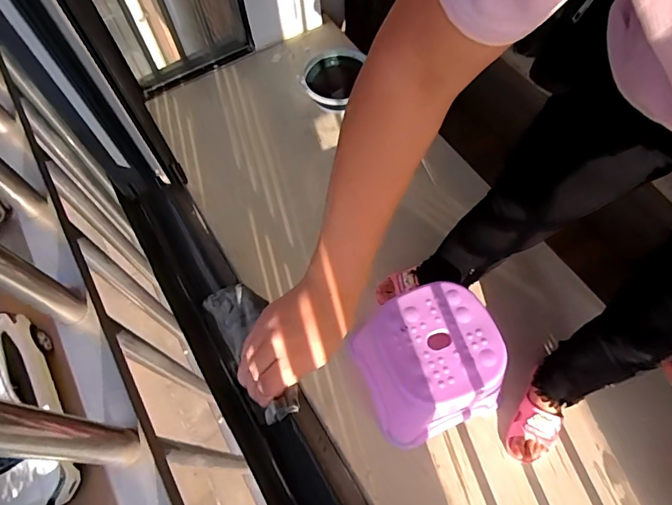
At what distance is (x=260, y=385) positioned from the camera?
400mm

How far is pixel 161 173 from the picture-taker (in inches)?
20.59

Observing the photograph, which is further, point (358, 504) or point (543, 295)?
point (543, 295)

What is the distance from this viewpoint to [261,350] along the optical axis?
0.398 m

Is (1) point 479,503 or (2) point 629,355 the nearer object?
(2) point 629,355

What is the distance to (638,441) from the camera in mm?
988

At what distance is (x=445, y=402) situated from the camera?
804 mm

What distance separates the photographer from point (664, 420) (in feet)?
3.288

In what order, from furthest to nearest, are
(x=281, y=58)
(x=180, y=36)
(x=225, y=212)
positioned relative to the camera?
(x=180, y=36) > (x=281, y=58) > (x=225, y=212)

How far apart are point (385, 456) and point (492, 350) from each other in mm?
352

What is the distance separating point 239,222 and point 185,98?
0.513m

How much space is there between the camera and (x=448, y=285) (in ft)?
2.950

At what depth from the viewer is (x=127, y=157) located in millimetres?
494

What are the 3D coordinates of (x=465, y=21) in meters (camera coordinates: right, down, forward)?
(0.073, -0.130, 0.253)

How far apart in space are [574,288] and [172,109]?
1300 mm

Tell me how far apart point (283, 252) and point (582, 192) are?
0.849m

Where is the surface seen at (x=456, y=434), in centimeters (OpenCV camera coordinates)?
(26.8, 40.5, 100.1)

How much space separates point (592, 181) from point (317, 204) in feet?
2.807

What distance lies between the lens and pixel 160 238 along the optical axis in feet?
1.735

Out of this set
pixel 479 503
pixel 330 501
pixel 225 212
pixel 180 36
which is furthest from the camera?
pixel 180 36

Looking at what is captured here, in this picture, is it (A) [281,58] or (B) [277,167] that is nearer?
(B) [277,167]

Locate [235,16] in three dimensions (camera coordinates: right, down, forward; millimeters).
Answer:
(-356, -837, 1596)

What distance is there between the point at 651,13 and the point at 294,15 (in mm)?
1502
